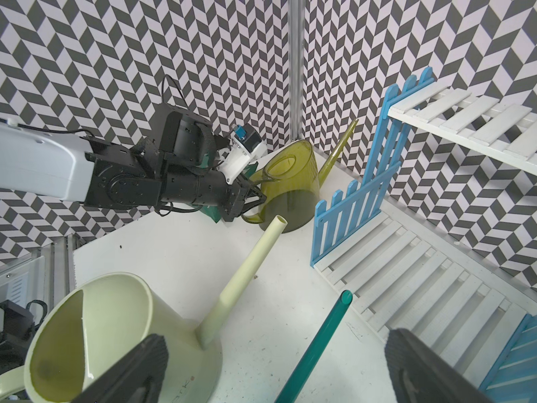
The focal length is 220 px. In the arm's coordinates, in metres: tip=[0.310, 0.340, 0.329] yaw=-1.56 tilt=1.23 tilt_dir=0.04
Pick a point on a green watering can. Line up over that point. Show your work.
Green watering can: at (290, 181)
Where the gripper would land: below the image
Gap right in the image ≈ 0.054 m
Gap up in the image ≈ 0.333 m
Image right, in the arm's axes = (cos(yaw), sin(yaw)) = (cos(-1.56), sin(-1.56)) = (0.011, -1.000)
Image up, in the arm's axes = (-sin(yaw), cos(yaw)) = (1.000, 0.011)
Move = gap right × image right + gap up × image up = 0.054 × (0.011, -1.000) + 0.333 × (1.000, 0.011) = (0.334, -0.050) m
Goal = tip + move = (0.310, 0.340) + (0.334, -0.050) = (0.644, 0.290) m
Length of the move = √(0.334² + (-0.050)²) = 0.338 m
Already lined up (within 0.02 m)? 0.338 ≥ 0.02, so no
